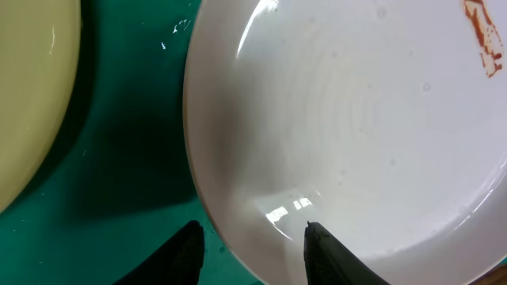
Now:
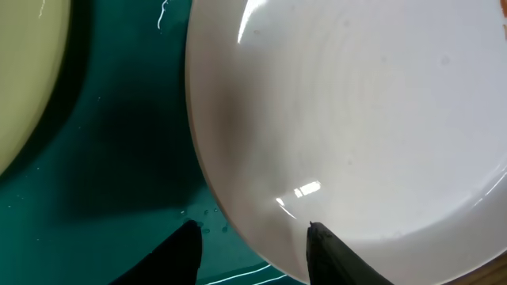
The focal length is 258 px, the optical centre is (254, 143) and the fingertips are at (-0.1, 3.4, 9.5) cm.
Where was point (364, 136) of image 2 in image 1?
[354, 153]
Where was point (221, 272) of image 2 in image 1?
out of view
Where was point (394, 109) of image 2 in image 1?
[382, 130]
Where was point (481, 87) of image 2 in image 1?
[463, 112]
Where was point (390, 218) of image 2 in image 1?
[381, 233]
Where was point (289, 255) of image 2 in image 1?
[282, 274]
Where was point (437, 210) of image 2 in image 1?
[427, 227]
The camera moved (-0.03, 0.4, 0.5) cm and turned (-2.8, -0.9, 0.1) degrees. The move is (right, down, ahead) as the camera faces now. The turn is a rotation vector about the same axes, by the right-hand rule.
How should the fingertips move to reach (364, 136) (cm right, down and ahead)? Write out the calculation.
In image 1: (354, 153)
Lens distortion: small
Corrected for the turn = (354, 153) rotated by (2.8, 0.9, -0.1) degrees = (359, 140)
Disparity in x = 359 - 364 = -5 px, too small to triangulate
Depth by eye ≈ 11.3 cm
Right of the camera = (x - centre x) · depth / focal length = (364 - 254) · 11.3 / 258 = 4.8 cm
Down from the camera = (y - centre y) · depth / focal length = (136 - 143) · 11.3 / 258 = -0.3 cm
From the fingertips = (right, down, depth) - fingertips = (4.8, -0.3, 11.3) - (-0.1, 3.4, 9.5) = (4.9, -3.7, 1.8) cm
Would the fingertips close on that exact spot? no
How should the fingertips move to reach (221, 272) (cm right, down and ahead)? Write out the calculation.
In image 1: out of view, so can't triangulate
Depth by eye ≈ 12.2 cm
Right of the camera = (x - centre x) · depth / focal length = (221 - 254) · 12.2 / 258 = -1.6 cm
Down from the camera = (y - centre y) · depth / focal length = (272 - 143) · 12.2 / 258 = 6.1 cm
From the fingertips = (right, down, depth) - fingertips = (-1.6, 6.1, 12.2) - (-0.1, 3.4, 9.5) = (-1.5, 2.7, 2.7) cm
Would the fingertips close on that exact spot? no
